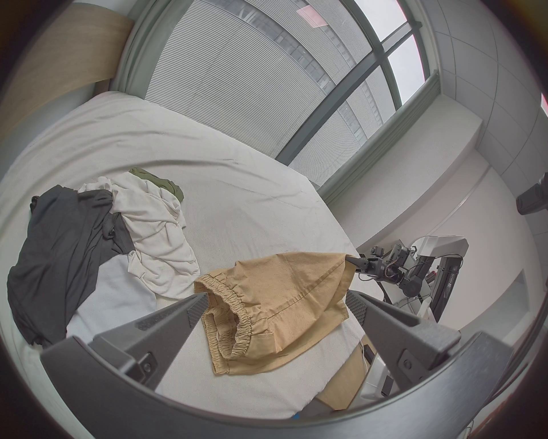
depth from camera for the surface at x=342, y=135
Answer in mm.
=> Around 1449 mm.
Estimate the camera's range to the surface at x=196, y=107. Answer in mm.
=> Around 869 mm.
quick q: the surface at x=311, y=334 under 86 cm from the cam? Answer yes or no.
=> Yes.
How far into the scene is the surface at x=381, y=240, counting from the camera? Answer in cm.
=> Around 204.9 cm.
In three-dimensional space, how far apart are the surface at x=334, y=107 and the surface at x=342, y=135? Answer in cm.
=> Around 39.3 cm.
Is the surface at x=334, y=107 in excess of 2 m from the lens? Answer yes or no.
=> No.
